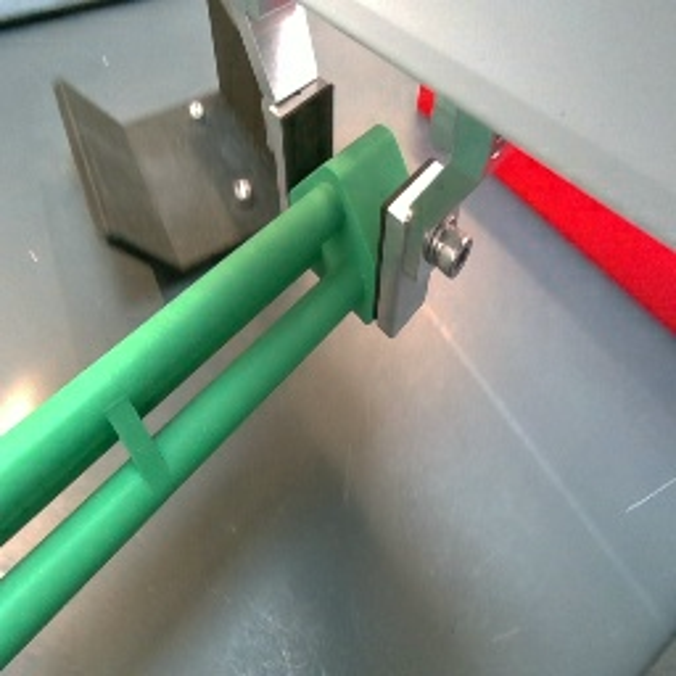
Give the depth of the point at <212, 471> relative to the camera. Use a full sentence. From the viewpoint of this photo, the point at <212, 471> is 16.7 cm away.
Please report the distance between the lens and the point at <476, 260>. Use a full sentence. The camera sees the point at <476, 260> at a depth of 22.7 cm.
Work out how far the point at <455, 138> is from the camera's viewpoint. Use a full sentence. The depth of the point at <455, 138> is 11.0 cm.
